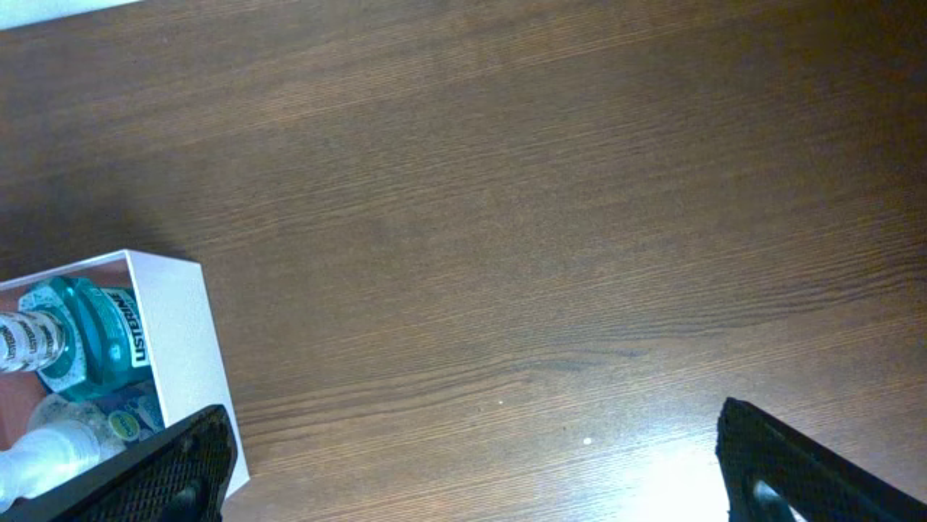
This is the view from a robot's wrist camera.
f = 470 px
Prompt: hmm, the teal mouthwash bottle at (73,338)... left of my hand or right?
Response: Left.

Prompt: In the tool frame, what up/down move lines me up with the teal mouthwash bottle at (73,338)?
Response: Down: 9 cm.

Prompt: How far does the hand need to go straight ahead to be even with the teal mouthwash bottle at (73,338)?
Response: About 16 cm.

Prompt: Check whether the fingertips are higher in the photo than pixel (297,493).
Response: Yes.

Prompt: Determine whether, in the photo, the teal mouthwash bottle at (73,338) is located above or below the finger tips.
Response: Above.

